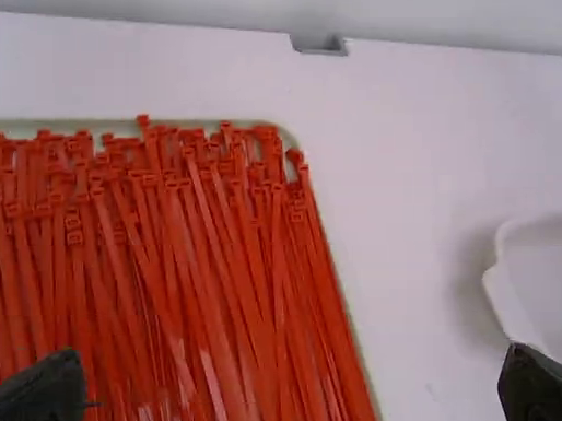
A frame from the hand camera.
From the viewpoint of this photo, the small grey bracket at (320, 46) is 19.2 inches away.
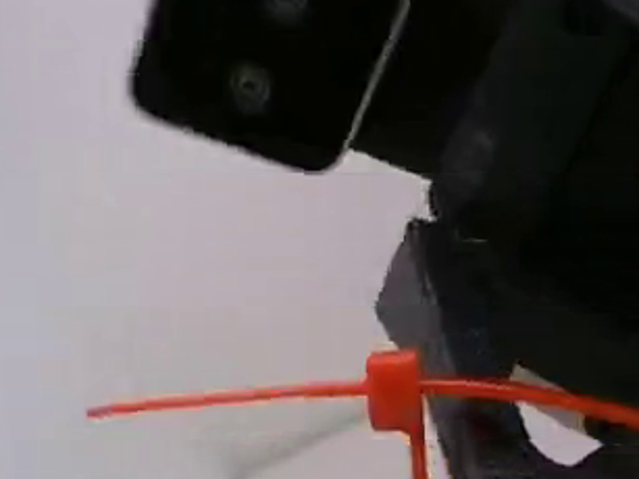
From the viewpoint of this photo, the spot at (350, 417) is 38.6 inches away.
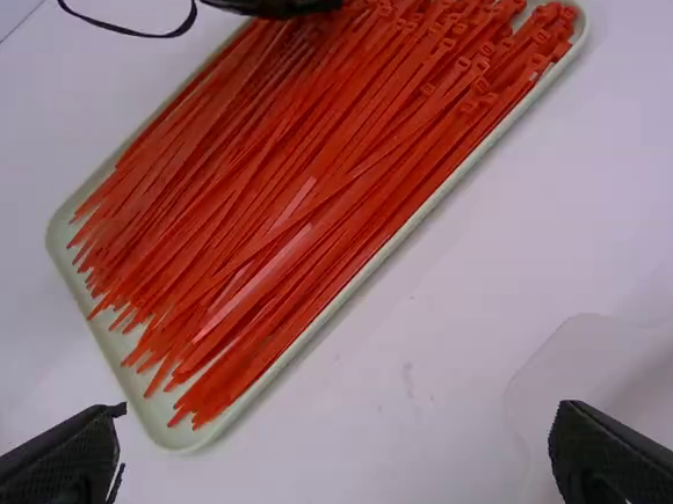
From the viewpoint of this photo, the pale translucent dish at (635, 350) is 6.6 inches away.
